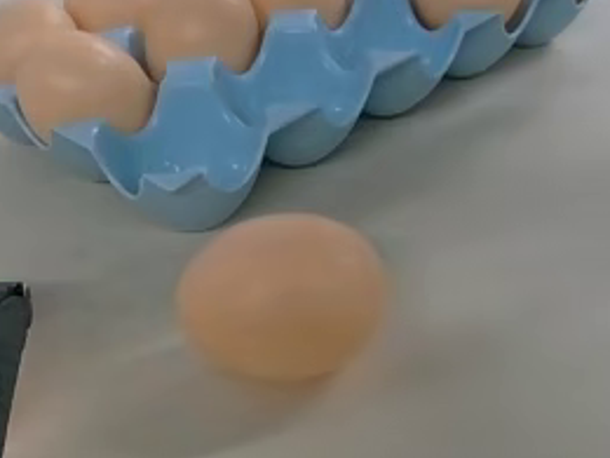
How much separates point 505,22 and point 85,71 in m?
0.159

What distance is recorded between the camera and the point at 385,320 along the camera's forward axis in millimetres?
235

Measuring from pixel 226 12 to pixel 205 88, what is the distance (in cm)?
3.6

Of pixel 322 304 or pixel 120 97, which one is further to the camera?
pixel 120 97

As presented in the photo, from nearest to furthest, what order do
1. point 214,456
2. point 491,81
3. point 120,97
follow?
point 214,456
point 120,97
point 491,81

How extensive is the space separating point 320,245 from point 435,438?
0.049 m

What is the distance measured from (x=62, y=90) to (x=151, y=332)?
0.086m

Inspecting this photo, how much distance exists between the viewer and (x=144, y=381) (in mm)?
220

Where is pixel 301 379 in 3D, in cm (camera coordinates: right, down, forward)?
(-0.1, 3.5, 21.6)

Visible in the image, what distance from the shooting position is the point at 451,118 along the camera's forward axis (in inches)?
13.15

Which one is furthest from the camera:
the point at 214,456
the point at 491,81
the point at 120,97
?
the point at 491,81

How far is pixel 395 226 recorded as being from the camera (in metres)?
0.275

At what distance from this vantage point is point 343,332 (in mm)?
203

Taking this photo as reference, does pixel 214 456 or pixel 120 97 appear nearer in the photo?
pixel 214 456

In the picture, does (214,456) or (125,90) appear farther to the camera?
(125,90)

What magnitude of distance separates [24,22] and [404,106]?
133 millimetres

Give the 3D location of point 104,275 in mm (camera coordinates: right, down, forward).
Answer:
(-58, 13, 261)

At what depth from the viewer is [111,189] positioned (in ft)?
0.988

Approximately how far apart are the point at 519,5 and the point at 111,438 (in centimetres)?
23.5

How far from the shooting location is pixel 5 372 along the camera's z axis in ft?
0.309

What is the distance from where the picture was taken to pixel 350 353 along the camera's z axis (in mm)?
208

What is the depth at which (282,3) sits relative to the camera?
0.323 meters

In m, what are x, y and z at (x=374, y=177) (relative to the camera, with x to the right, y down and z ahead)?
(0.022, -0.017, 0.301)
